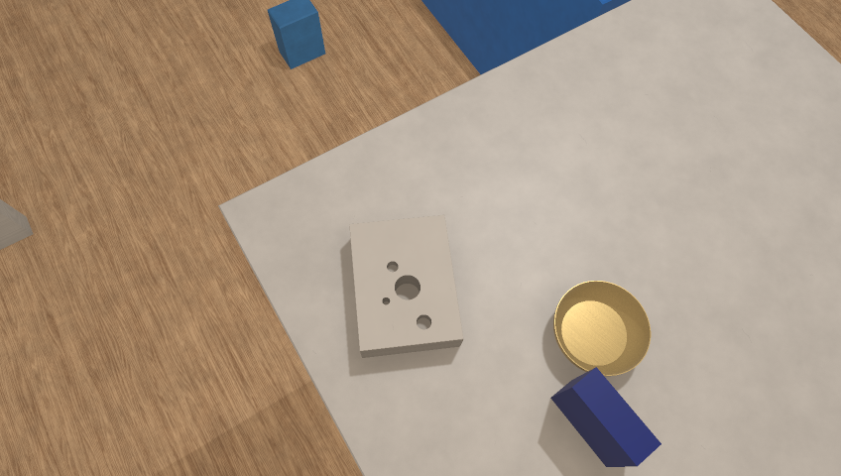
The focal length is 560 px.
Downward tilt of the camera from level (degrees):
68
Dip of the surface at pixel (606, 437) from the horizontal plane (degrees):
89
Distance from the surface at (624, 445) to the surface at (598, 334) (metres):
0.166
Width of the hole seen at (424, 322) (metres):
0.019
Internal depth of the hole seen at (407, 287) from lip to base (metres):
0.035
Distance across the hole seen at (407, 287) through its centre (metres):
0.033
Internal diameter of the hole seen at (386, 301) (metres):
0.010
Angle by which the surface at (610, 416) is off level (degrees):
0
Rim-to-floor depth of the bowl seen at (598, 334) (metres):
0.033
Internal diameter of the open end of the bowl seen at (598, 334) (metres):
0.118
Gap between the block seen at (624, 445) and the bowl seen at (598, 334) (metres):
0.008
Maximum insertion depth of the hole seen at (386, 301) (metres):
0.019
